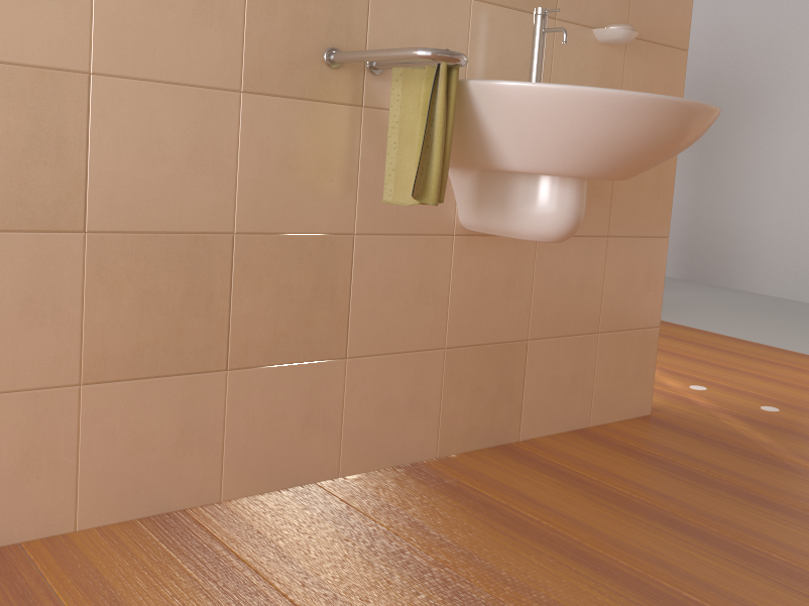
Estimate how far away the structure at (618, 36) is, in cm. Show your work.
Edge pixels: (594, 34), (638, 34)
Real size ~ 11.2 cm
Apparent size = 638 - 594 = 44 px
Focal length ~ 890 px
Depth = focal length * real size / apparent size = 890 * 11.2 / 44 = 226.5 cm
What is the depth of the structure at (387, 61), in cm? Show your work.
Edge pixels: (324, 61), (467, 62)
Real size ~ 27.4 cm
Apparent size = sqrt((467 - 324)**2 + (62 - 61)**2) = 143 px
Depth = focal length * real size / apparent size = 890 * 27.4 / 143 = 170.5 cm
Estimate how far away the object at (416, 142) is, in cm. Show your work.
Edge pixels: (426, 65), (416, 204)
Real size ~ 27.3 cm
Apparent size = sqrt((426 - 416)**2 + (204 - 65)**2) = 139 px
Depth = focal length * real size / apparent size = 890 * 27.3 / 139 = 174.8 cm
